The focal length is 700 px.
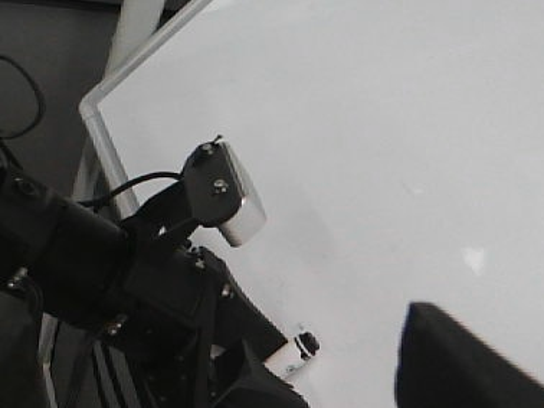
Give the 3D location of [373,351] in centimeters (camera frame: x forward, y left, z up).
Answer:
(42.2, -5.9, -8.5)

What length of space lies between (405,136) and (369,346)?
0.138 metres

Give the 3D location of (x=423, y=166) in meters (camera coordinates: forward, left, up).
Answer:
(0.452, -0.095, 0.024)

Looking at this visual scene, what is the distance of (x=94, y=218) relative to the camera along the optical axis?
346 mm

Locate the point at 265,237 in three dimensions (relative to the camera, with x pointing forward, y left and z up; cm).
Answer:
(49.7, 0.5, -2.3)

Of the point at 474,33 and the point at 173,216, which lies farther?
the point at 474,33

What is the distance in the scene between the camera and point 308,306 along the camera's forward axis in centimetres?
45.7

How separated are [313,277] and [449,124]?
0.427ft

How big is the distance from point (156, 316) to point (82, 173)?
453 mm

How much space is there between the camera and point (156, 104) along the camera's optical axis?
62.0cm

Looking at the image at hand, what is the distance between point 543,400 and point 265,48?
20.04 inches

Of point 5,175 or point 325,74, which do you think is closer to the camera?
point 5,175

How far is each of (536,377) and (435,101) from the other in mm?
181

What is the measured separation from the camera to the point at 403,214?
44.6cm

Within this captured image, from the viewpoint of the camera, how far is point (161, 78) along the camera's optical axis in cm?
63.1

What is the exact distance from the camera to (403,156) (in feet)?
1.517

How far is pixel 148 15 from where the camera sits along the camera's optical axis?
0.637m

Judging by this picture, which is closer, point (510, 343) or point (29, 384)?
point (29, 384)

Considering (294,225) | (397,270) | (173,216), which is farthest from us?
(294,225)

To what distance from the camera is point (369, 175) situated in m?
0.471

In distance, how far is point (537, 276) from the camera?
0.389 metres

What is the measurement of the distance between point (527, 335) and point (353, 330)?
99 mm

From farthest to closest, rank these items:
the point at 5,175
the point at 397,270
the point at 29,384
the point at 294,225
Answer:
1. the point at 294,225
2. the point at 397,270
3. the point at 5,175
4. the point at 29,384
